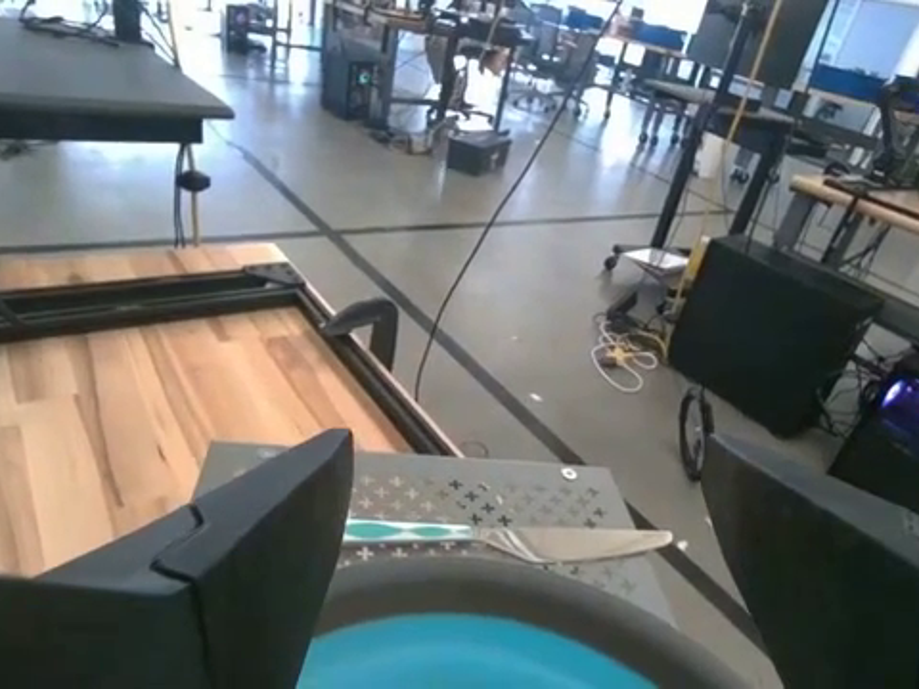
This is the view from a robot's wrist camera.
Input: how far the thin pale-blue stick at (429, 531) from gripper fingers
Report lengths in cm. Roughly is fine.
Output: Around 21 centimetres.
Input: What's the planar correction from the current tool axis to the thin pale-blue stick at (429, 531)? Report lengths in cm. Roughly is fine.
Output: 4 centimetres left and 14 centimetres down.
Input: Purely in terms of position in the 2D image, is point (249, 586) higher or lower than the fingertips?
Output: Lower.
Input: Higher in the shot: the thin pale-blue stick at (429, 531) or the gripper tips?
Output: The gripper tips.
